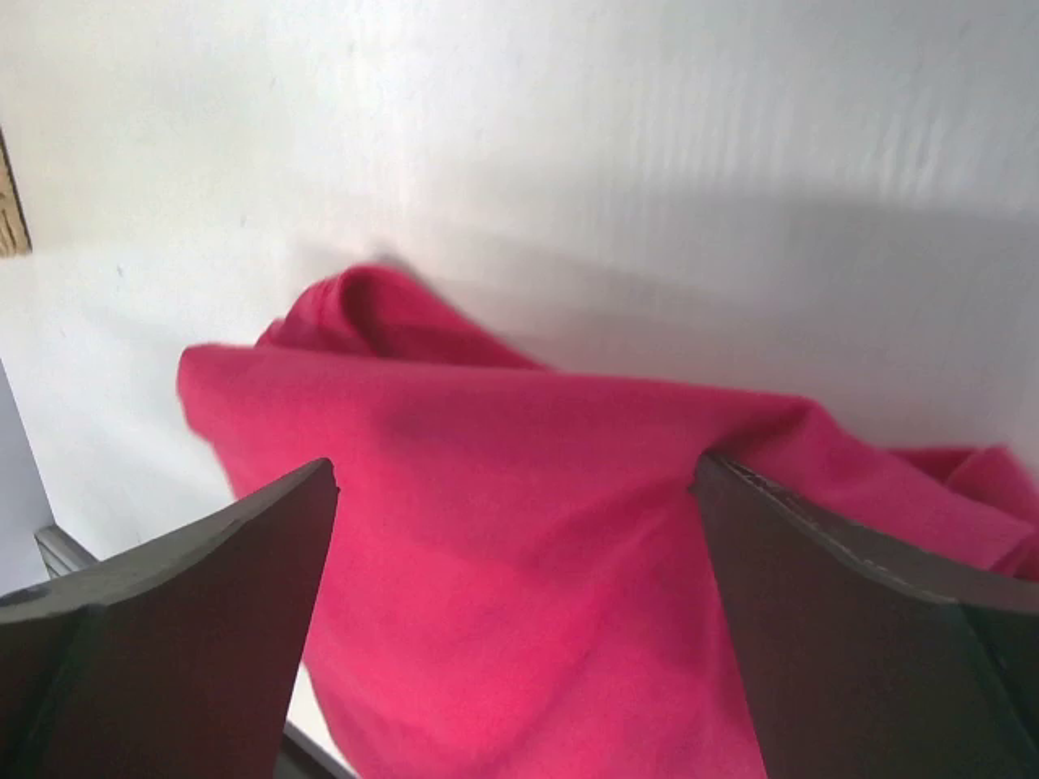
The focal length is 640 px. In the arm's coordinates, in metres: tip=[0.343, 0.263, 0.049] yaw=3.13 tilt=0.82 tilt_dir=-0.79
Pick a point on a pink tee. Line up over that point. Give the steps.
Pink tee: pixel (536, 520)
Going straight down, the gripper lands at: (551, 452)
Error right in the image ≈ -0.004 m
Error up in the image ≈ -0.020 m
Image right, in the arm's axes = (cos(yaw), sin(yaw)) = (cos(3.13), sin(3.13)) = (-1.000, 0.012)
Image up, in the arm's axes = (-sin(yaw), cos(yaw)) = (-0.012, -1.000)
Move = error right · image right + error up · image up = -0.004 · (-1.000, 0.012) + (-0.020) · (-0.012, -1.000) = (0.004, 0.020) m
New position = tip + move = (0.343, 0.263) + (0.004, 0.020) = (0.347, 0.283) m
Distance to move = √(0.004² + 0.020²) = 0.02040 m
Lined up before the move (within 0.02 m)? 0.02040 ≥ 0.02, so no
